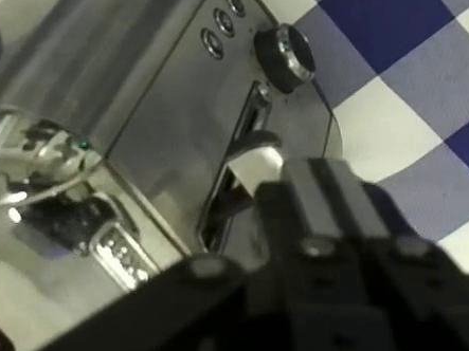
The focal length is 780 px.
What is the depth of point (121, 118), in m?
0.224
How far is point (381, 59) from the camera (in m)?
0.353
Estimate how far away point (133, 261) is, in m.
0.207
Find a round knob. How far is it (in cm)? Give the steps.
Pixel: (286, 56)
Endpoints: (271, 28), (300, 85)
Apparent size = sqrt((300 - 271)**2 + (85 - 28)**2) = 64 px
True size ~ 2.5 cm
Depth = focal length * true size / apparent size = 780 * 2.5 / 64 = 30.5 cm
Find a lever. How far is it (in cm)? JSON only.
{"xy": [258, 156], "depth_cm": 22.8}
